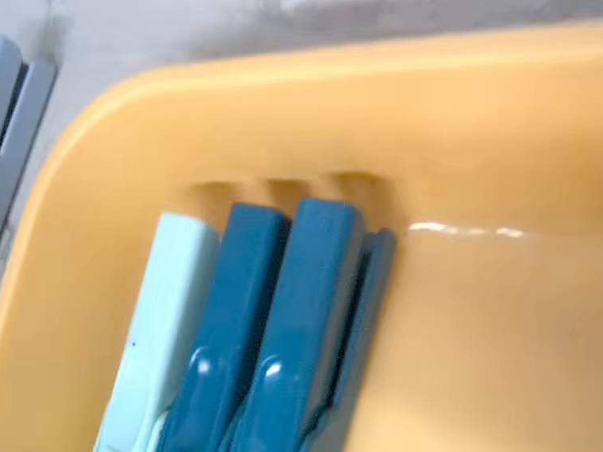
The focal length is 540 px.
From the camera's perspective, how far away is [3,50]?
0.286 metres

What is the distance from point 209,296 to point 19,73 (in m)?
0.210

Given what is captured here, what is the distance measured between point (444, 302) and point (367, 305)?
2.6 centimetres

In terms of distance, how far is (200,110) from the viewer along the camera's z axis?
0.580ft

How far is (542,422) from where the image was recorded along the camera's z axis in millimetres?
163

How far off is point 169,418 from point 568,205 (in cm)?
13.8

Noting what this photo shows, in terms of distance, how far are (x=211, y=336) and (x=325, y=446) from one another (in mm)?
49

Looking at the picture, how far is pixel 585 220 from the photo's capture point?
0.170m

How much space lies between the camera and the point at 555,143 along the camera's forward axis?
5.64 inches

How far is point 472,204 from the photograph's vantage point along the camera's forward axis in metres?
0.179

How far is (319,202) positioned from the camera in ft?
0.571

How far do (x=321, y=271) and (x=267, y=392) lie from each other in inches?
1.52

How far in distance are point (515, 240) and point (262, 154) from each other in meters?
0.085

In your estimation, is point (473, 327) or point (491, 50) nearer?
point (491, 50)

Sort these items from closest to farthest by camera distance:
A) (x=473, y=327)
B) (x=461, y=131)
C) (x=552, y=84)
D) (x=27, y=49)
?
(x=552, y=84) → (x=461, y=131) → (x=473, y=327) → (x=27, y=49)

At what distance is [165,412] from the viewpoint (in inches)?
7.14

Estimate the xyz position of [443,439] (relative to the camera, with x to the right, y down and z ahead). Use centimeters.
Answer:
(4.4, 6.3, 17.2)

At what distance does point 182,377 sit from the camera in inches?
7.33

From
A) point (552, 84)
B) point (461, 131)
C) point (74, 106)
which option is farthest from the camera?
point (74, 106)

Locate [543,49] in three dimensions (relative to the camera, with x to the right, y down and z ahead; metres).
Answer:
(0.050, -0.034, 0.125)

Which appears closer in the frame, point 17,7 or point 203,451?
point 203,451

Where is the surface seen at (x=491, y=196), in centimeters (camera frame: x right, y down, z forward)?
(5.6, -0.7, 17.3)

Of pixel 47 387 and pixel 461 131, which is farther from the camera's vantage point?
pixel 47 387
